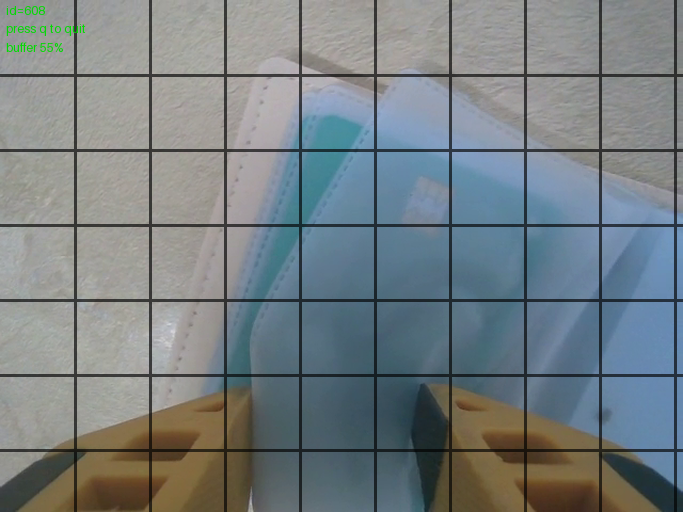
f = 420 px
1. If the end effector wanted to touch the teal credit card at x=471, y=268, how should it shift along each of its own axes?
right by 3 centimetres, up by 3 centimetres and forward by 1 centimetre
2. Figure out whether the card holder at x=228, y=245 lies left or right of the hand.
left
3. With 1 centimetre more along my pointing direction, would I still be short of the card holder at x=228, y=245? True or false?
true
